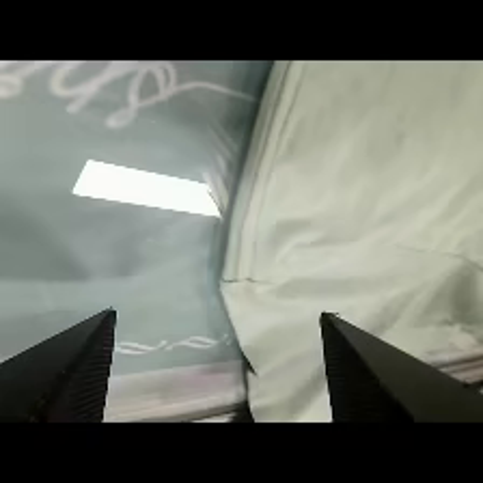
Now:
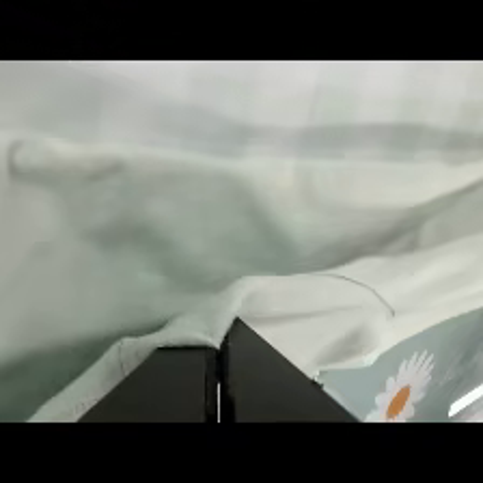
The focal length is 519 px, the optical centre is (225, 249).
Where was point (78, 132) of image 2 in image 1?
out of view
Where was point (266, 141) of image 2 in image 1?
out of view
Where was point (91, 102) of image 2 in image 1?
out of view
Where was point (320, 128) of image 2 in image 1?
out of view
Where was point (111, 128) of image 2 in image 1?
out of view
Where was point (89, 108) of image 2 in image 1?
out of view
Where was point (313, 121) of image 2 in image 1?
out of view
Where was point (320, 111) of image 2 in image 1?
out of view
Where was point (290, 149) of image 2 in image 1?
out of view
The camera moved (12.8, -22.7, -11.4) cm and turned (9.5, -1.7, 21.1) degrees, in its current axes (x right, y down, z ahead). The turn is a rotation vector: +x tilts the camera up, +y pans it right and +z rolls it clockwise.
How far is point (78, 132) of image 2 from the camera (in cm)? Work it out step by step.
Same point in image 1: out of view, so can't triangulate
Depth by eye ≈ 20.3 cm
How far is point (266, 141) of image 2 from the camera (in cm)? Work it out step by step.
Same point in image 1: out of view, so can't triangulate
Depth by eye ≈ 26.7 cm
